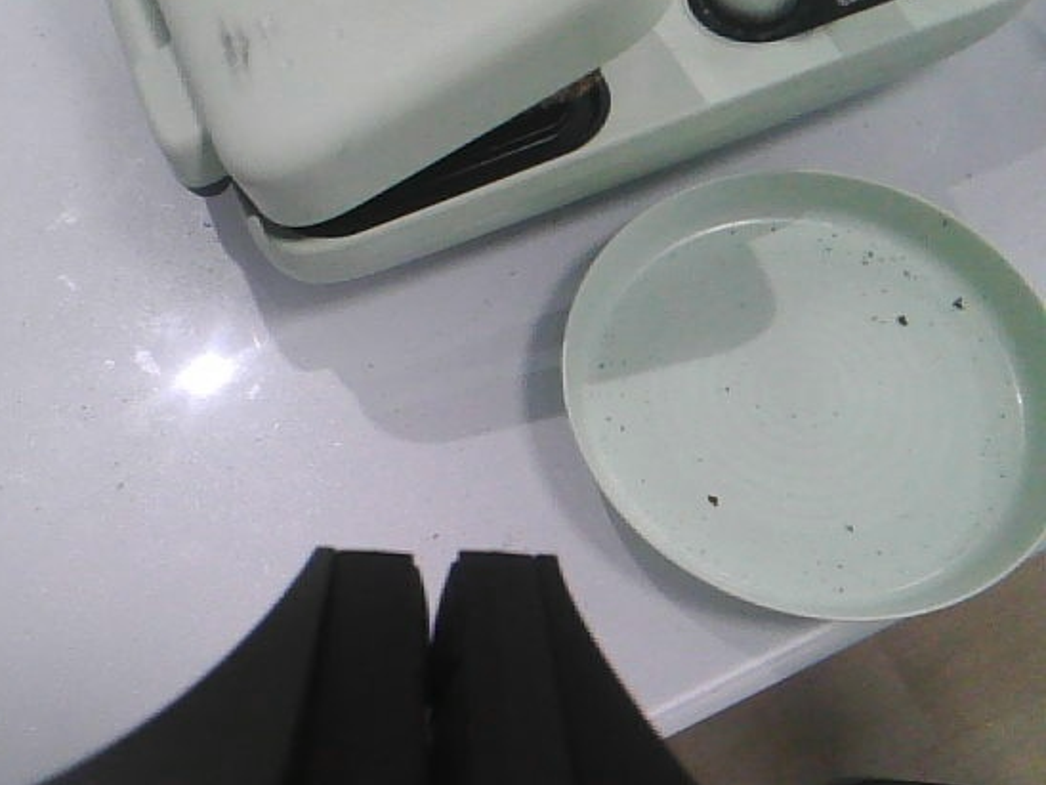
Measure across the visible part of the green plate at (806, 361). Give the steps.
Real size ≈ 17.9 cm
Edges: (804, 172), (804, 614)
Apparent size = 614 − 172 = 442 px
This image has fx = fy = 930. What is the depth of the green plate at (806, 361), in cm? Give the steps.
Depth = focal length × real size ÷ apparent size = 930 × 17.9 ÷ 442 = 37.7 cm
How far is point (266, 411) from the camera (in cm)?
38.2
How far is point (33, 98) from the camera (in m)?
0.46
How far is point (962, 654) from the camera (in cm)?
108.8
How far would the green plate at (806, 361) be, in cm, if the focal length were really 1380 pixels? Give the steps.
Depth = focal length × real size ÷ apparent size = 1380 × 17.9 ÷ 442 = 55.9 cm
